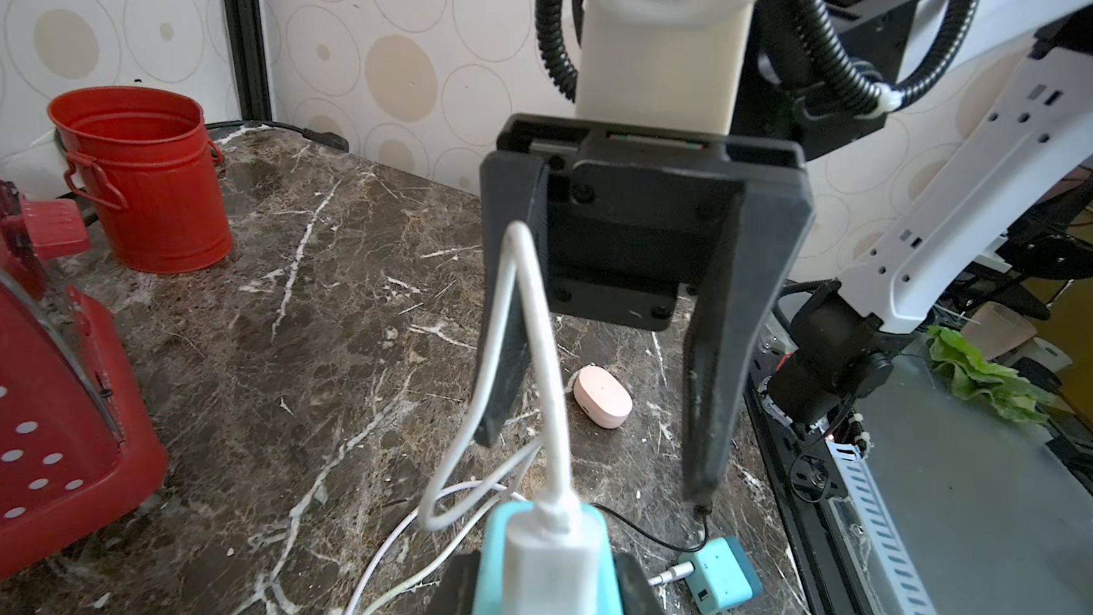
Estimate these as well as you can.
the teal charger plug at 723,582_width - 2.0in.
camera-to-teal charger plug at 723,582 distance - 12.1in.
